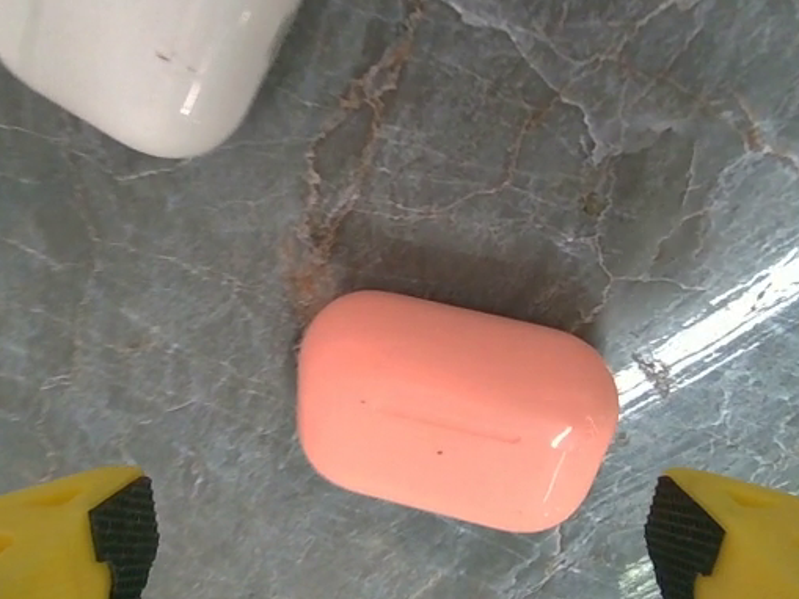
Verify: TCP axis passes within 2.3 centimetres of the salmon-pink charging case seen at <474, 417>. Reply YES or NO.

YES.

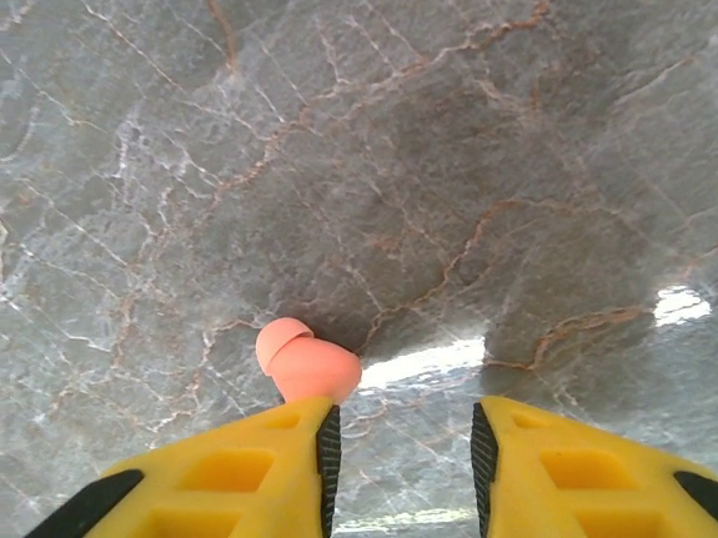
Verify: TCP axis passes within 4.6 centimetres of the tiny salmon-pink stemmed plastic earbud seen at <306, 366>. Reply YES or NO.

YES.

